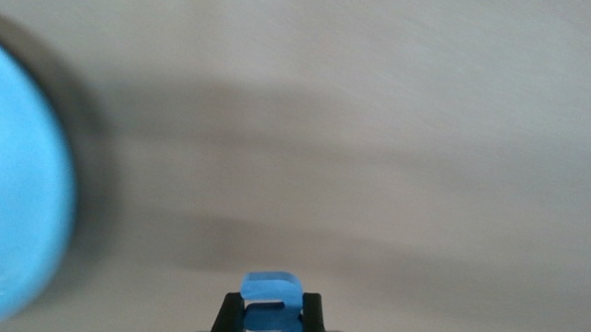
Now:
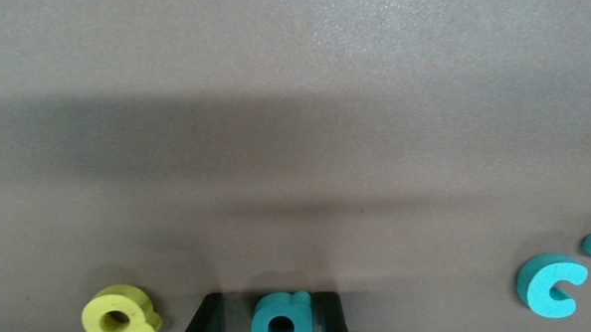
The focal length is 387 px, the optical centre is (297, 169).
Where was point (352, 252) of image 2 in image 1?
out of view
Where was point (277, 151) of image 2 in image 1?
[467, 321]
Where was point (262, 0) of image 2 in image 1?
[486, 250]
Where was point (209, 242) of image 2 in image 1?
out of view
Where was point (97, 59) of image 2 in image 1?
[391, 259]
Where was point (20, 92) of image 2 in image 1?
[343, 267]
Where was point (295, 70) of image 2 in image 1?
[491, 285]
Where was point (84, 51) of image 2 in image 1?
[386, 254]
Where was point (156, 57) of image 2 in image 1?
[422, 265]
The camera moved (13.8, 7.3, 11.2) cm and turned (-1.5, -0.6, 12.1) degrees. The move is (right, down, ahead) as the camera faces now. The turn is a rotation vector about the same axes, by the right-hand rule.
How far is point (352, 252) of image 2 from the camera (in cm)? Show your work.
Same point in image 1: out of view, so can't triangulate
Depth by eye ≈ 15.0 cm
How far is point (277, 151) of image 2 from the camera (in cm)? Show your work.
Same point in image 1: (467, 321)
Lens distortion: small
Corrected for the turn = (467, 321) rotated by (1.5, 0.6, -12.1) degrees = (497, 271)
Parallax in x = 497 − 277 = 220 px
Pixels from centre = 497 − 297 = 200 px
Depth = (focal length × move right − pixels from centre × move ahead) ÷ parallax = (387 × 13.8 − 200 × 11.2) ÷ 220 = (5340.6 − 2240) ÷ 220 = 3100.6 ÷ 220 = 14.1 cm
